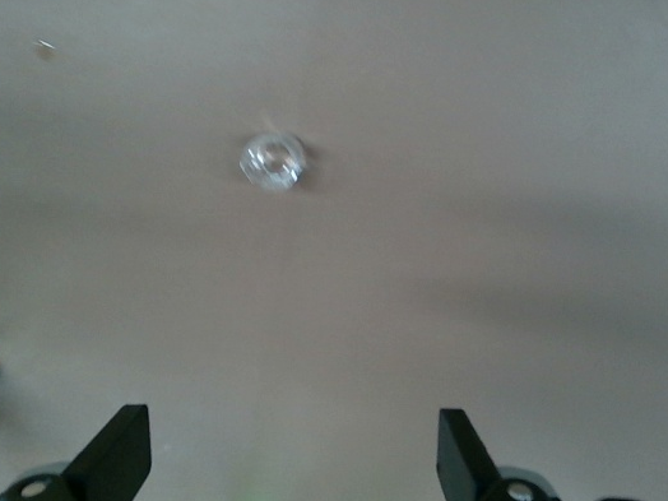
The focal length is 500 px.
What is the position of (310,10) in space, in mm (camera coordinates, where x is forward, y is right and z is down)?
(447, -22, -220)

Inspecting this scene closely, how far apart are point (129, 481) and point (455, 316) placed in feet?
1.456

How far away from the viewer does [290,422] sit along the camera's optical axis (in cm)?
61.2

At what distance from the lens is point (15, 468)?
0.688m

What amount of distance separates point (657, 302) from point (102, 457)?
1.814 feet

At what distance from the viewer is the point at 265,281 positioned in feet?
1.794

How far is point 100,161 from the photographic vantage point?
0.519m

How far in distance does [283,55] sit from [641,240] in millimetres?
396

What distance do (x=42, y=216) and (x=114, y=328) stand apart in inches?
6.01

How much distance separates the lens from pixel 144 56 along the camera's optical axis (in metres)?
0.477

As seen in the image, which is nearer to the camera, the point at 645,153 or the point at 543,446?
the point at 645,153

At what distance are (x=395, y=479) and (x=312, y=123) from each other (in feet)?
1.478

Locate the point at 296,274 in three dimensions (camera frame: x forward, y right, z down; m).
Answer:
(0.540, -0.041, 0.026)

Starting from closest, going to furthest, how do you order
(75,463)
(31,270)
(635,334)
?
(75,463) < (635,334) < (31,270)

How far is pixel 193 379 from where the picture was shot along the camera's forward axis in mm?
604

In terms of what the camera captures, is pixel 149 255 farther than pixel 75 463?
Yes

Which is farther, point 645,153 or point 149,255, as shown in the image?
point 149,255

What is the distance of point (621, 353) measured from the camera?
53.4 centimetres

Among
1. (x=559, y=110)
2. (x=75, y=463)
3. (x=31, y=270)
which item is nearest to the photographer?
(x=75, y=463)

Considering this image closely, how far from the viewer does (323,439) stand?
616 mm

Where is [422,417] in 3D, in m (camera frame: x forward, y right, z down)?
(0.588, 0.105, 0.198)

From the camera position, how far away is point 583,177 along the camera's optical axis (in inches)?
18.69

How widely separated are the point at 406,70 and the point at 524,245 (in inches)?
8.33
